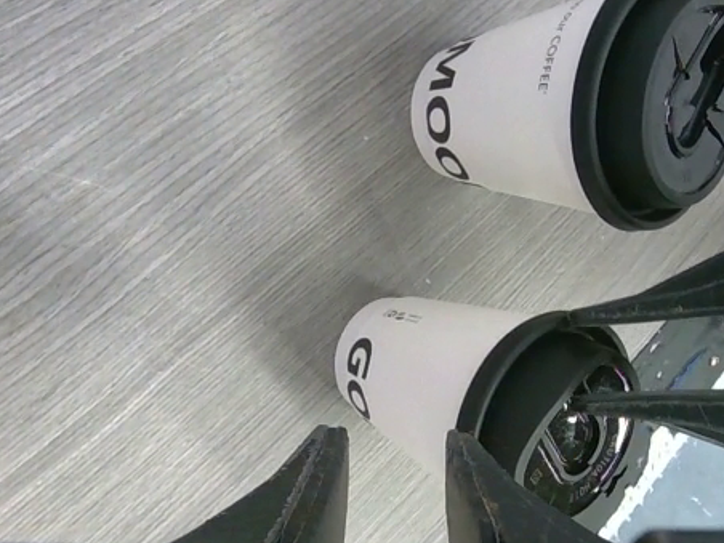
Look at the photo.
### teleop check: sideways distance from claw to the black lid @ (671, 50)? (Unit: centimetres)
8.9 right

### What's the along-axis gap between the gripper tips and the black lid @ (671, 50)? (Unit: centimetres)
12.2

